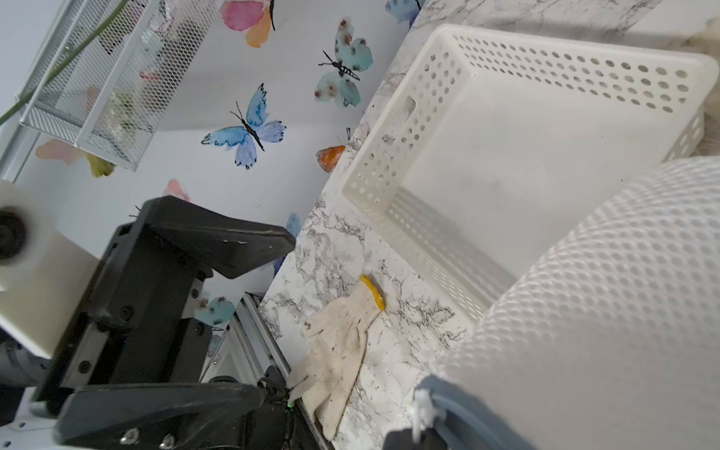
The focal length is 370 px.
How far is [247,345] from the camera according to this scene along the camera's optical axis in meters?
0.71

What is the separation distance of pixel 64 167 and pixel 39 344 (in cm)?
52.0

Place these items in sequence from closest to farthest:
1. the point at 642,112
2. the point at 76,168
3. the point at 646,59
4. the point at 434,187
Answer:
the point at 646,59, the point at 642,112, the point at 434,187, the point at 76,168

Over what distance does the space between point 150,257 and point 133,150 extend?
1.070ft

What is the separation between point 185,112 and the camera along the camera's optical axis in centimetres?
65.2

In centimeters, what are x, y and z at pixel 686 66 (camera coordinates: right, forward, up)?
(24.4, 25.3, 11.0)

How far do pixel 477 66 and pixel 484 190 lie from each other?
179 millimetres

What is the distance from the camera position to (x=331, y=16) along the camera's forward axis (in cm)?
70.4

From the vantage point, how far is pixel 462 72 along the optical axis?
522 millimetres

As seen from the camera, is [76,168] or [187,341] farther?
[76,168]

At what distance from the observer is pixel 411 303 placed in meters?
0.46

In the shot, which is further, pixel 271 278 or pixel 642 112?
pixel 271 278

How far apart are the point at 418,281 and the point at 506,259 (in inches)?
4.85

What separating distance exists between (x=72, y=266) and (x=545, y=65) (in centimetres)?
42.2

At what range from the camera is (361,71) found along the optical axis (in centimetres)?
76.3

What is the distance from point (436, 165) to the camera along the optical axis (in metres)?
0.51

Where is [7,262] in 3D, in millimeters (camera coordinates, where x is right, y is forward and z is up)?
(-127, 152, -14)

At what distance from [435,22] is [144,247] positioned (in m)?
0.61

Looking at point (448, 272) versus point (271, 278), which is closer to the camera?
point (448, 272)

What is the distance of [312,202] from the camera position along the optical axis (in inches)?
31.77

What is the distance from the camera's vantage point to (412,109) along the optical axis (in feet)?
1.71

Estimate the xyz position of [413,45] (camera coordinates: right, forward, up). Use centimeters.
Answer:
(10.2, 68.3, 30.4)

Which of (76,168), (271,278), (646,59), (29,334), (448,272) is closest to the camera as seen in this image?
(29,334)
